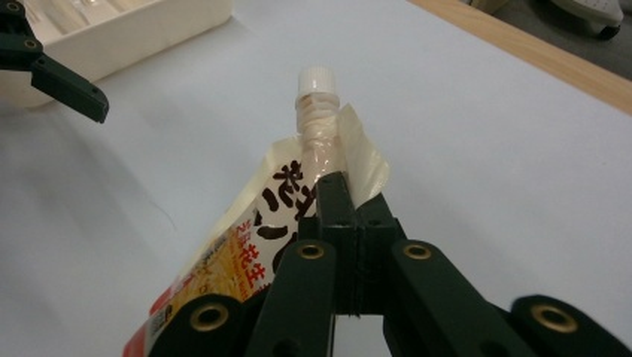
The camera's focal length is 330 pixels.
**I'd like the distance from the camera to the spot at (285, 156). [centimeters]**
roughly 13.8 cm

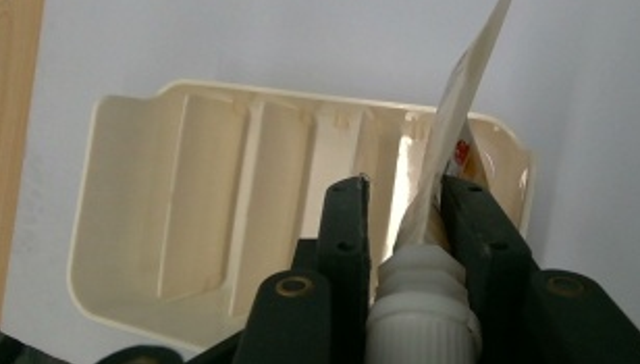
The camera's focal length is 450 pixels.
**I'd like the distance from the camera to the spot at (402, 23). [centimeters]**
roughly 29.1 cm

